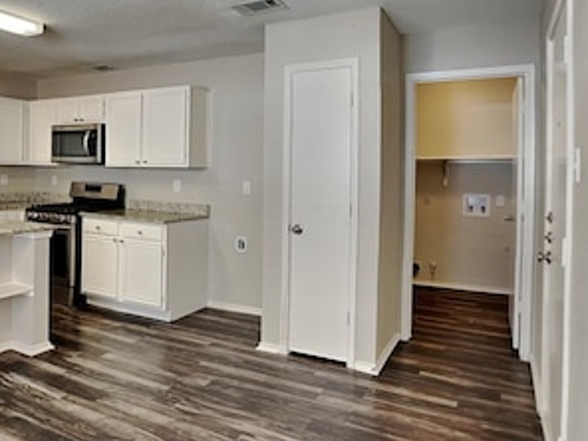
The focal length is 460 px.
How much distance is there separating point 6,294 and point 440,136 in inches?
157

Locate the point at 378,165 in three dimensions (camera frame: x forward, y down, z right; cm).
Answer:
(300, -37, 55)

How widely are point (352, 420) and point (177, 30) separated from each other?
2937 mm

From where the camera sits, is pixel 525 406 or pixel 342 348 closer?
pixel 525 406

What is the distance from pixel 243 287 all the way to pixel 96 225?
4.85ft

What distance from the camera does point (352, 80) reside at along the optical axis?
118 inches

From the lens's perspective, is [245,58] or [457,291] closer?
[245,58]

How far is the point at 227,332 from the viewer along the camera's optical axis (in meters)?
3.86

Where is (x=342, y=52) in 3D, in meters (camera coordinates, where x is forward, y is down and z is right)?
(3.04, -1.14, 0.33)

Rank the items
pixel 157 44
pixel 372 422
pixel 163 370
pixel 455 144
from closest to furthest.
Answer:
pixel 372 422, pixel 163 370, pixel 157 44, pixel 455 144

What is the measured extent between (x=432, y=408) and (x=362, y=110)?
1.82 meters

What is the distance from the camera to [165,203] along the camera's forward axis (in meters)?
4.74

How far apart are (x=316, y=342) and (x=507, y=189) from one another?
282 cm

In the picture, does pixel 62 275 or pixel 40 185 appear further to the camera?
pixel 40 185

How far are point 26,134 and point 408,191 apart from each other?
13.7 ft

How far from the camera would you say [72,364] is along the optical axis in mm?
3173

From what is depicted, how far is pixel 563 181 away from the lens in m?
1.87

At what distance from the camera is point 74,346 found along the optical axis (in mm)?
3489

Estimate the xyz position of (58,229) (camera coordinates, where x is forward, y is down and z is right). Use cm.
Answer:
(444, 6, -222)

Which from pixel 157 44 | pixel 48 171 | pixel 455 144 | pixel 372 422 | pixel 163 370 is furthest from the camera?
pixel 48 171

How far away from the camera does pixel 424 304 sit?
15.1 ft

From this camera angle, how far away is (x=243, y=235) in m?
4.36

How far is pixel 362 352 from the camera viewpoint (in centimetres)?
313
